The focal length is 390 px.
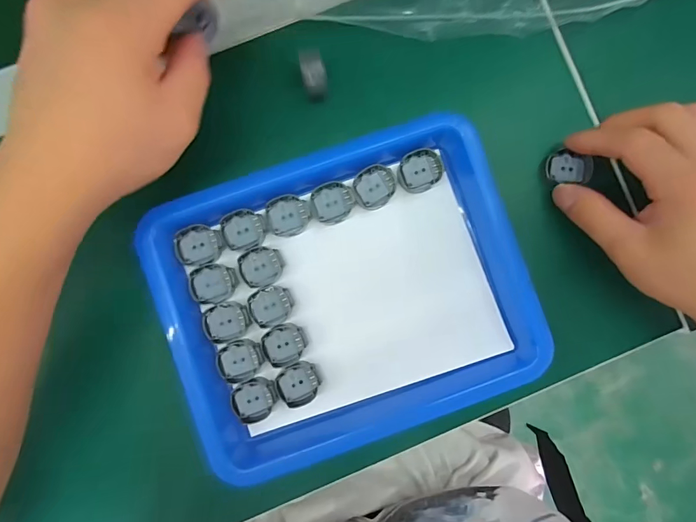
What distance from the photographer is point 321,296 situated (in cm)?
25.8

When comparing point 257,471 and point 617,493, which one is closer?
point 257,471

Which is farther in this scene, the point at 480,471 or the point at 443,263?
the point at 480,471

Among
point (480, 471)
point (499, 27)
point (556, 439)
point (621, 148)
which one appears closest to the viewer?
point (621, 148)

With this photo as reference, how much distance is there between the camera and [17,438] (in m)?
0.204

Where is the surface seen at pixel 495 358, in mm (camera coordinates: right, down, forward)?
(96, 63, 257)

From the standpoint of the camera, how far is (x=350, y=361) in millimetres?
257

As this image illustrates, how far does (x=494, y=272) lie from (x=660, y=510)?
3.946 feet

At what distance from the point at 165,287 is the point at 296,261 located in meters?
0.080

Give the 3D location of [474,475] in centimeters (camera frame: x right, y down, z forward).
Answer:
(10.9, 18.4, 33.8)

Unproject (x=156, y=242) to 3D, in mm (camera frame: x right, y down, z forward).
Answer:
(-115, -11, 235)

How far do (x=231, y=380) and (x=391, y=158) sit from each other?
17.8cm

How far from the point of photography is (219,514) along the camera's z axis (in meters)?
0.256

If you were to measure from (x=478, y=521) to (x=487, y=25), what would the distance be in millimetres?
329

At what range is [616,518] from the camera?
0.970m

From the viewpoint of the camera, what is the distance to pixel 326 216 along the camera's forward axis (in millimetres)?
254

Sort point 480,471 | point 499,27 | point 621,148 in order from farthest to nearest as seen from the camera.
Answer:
1. point 480,471
2. point 499,27
3. point 621,148

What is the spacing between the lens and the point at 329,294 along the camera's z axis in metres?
0.259

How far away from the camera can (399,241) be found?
0.263 metres

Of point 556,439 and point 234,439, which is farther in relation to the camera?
point 556,439

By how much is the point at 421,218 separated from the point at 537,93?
0.467 feet

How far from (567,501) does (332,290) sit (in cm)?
31.1

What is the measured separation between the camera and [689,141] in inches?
8.55
